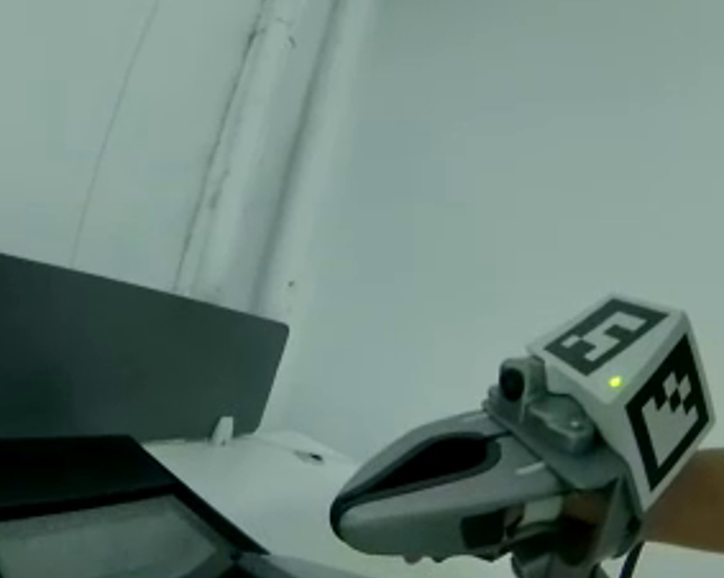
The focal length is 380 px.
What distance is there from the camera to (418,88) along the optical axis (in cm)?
104.9

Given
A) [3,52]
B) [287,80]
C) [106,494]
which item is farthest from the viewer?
[287,80]

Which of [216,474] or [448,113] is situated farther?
[448,113]

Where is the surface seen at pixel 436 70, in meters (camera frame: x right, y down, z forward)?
(0.220, -0.582, 1.042)

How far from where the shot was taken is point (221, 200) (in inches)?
24.42

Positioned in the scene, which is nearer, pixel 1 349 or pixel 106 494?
pixel 106 494

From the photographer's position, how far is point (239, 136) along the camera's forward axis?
2.084 ft

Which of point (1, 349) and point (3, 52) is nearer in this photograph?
point (1, 349)

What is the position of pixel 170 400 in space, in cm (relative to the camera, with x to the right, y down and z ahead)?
(-29.0, 16.9, 52.5)

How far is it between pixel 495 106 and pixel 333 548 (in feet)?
3.285

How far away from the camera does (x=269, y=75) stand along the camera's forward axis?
661mm

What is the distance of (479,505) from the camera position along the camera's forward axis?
15.7cm

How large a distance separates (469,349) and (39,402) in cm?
80.0

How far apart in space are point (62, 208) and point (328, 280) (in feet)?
2.178

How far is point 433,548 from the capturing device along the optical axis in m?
0.158

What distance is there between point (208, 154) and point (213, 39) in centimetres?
22.0

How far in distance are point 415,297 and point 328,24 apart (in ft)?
2.318

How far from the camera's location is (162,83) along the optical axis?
562mm

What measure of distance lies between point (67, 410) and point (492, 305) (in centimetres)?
81.6

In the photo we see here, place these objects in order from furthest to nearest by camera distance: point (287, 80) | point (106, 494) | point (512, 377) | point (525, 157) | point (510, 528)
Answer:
point (525, 157), point (287, 80), point (106, 494), point (512, 377), point (510, 528)

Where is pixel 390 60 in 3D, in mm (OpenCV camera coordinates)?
(109, -655, 1105)

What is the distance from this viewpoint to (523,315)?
83.6 cm

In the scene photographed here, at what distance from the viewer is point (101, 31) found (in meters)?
0.451
